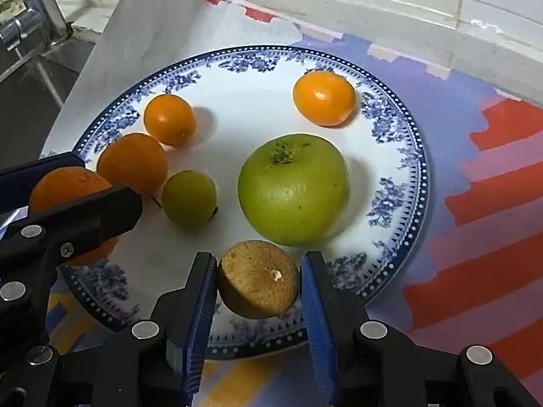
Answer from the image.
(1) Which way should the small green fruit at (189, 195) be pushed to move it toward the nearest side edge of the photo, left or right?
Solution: Left
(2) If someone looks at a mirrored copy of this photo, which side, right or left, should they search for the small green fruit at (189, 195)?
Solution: Right
